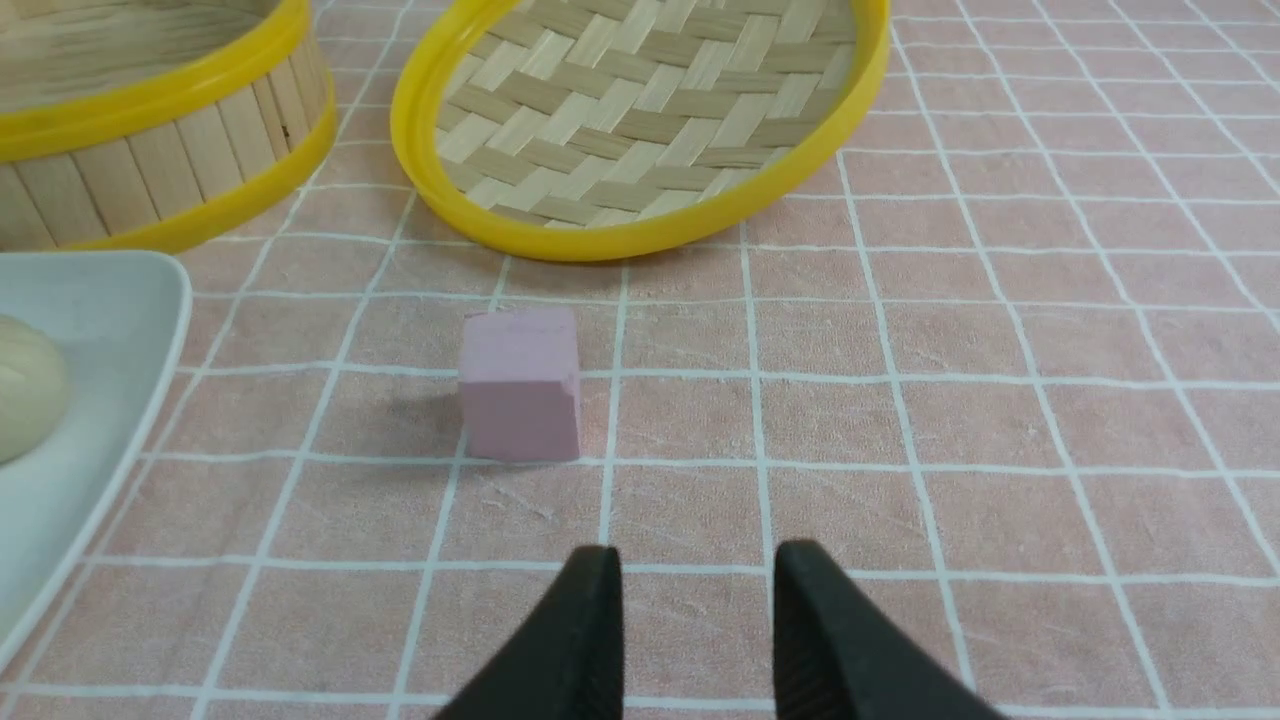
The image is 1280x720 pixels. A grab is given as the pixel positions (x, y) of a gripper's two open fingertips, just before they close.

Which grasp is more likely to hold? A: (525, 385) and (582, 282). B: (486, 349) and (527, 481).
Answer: B

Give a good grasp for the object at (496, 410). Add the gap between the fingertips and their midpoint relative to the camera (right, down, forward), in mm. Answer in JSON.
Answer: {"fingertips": [[438, 409], [612, 399]], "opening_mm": 56, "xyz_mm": [-43, 9, 294]}

